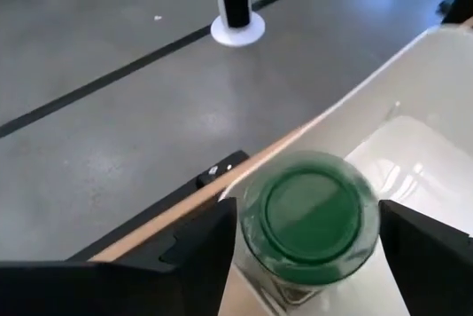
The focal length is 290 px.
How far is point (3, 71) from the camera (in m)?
1.438
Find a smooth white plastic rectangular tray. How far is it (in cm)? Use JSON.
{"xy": [455, 158], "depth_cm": 21.8}
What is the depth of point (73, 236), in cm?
103.7
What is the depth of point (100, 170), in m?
1.161
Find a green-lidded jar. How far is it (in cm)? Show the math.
Position in the image: (310, 217)
Opposite edges: (272, 161), (348, 275)
Size in the image = √((348 − 272)² + (275 − 161)²) = 137 px
Real size ≈ 4.4 cm
Depth = focal length × real size ÷ size in the image = 290 × 4.4 ÷ 137 = 9.3 cm
